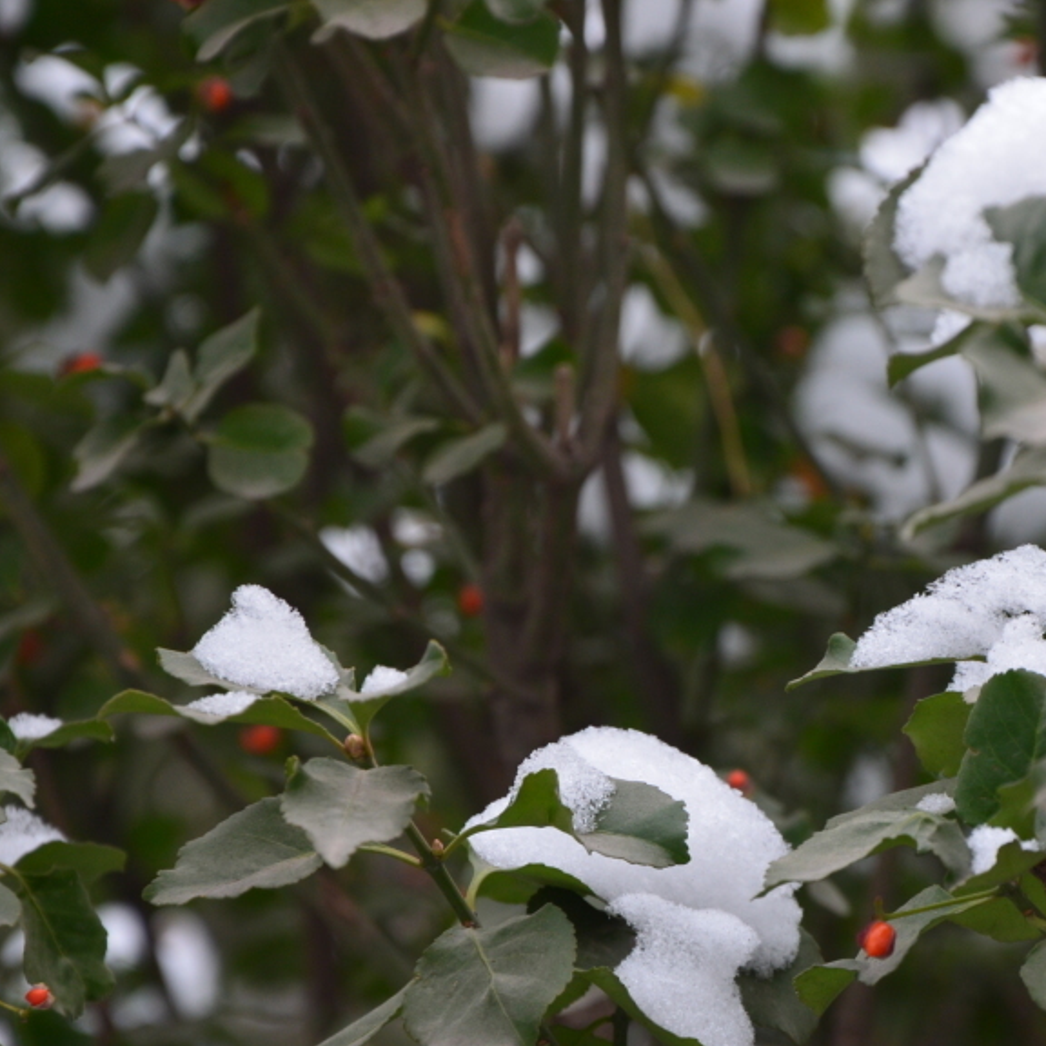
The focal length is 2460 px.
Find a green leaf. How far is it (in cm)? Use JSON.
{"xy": [874, 838], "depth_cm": 54.5}
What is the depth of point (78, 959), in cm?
64.8
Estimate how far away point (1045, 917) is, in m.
0.560
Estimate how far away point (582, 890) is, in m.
0.602
